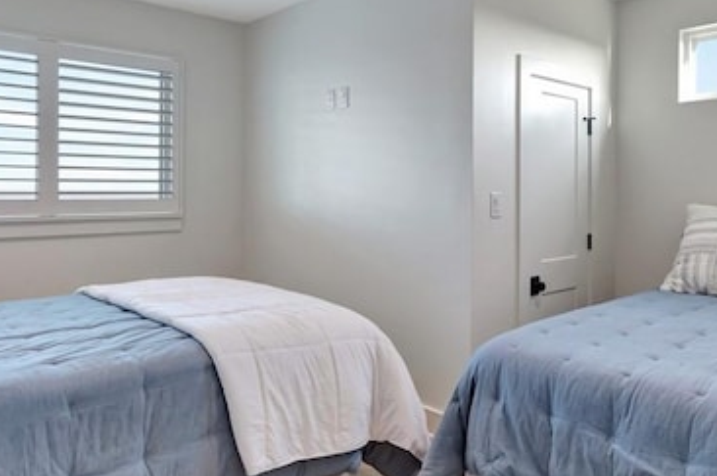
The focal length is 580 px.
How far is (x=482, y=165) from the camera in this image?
2781 millimetres

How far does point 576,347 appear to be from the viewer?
1.85m

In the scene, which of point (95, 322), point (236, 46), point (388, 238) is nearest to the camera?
point (95, 322)

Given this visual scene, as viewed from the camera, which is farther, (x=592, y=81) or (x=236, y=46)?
(x=236, y=46)

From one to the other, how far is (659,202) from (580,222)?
0.54m

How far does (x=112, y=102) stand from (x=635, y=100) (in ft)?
10.9

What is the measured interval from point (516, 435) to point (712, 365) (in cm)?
62

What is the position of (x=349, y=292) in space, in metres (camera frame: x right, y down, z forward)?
(-0.04, 0.32, 3.52)

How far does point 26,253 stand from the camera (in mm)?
3606

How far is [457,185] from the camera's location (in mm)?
2808

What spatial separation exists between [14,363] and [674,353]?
197 centimetres

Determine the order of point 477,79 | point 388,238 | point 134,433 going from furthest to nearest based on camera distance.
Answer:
point 388,238, point 477,79, point 134,433

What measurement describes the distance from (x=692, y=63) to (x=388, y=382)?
2.64 meters

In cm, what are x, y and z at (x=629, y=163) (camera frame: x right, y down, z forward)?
(173, -47, 354)

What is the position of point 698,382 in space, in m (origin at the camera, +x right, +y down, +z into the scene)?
(0.93, 0.39, 1.52)

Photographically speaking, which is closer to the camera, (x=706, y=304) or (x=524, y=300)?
(x=706, y=304)

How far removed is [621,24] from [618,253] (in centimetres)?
147

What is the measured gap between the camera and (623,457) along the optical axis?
5.16 feet

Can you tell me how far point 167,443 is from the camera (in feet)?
6.12

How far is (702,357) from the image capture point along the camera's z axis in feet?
5.57

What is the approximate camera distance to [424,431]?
2.28 metres

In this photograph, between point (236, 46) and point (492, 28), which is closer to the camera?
point (492, 28)

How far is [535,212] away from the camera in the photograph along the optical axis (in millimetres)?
3056
